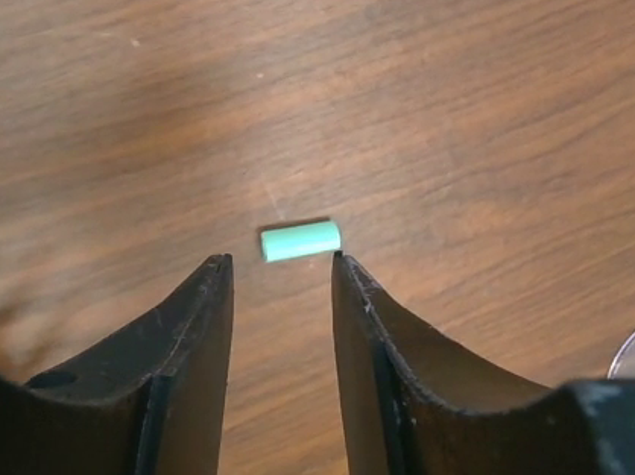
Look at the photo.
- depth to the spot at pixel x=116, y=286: 235mm.
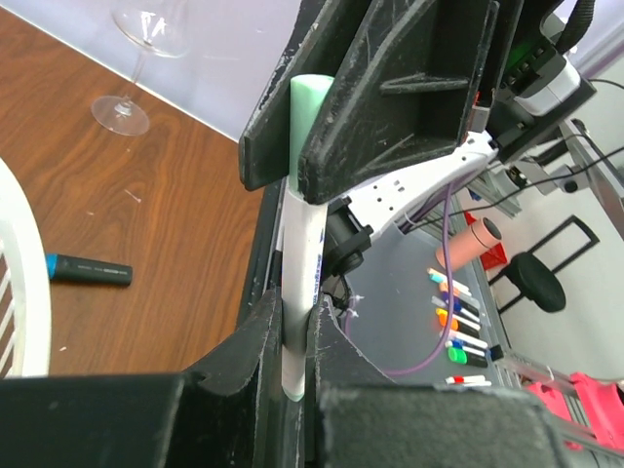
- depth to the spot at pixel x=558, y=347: 2088mm.
